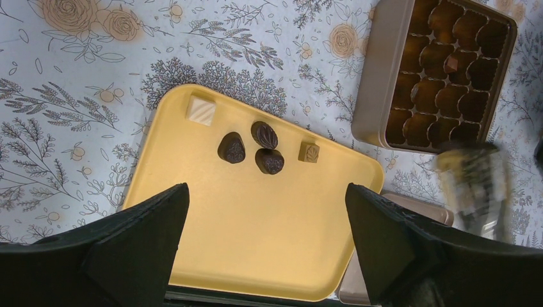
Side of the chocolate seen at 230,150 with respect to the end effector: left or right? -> Left
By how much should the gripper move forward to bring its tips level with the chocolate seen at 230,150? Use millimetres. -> 114 mm
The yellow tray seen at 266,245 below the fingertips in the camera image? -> Yes
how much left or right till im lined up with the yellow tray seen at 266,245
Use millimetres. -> 6 mm to the left
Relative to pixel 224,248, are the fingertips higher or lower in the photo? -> Higher
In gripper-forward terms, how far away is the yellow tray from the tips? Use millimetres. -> 59 mm
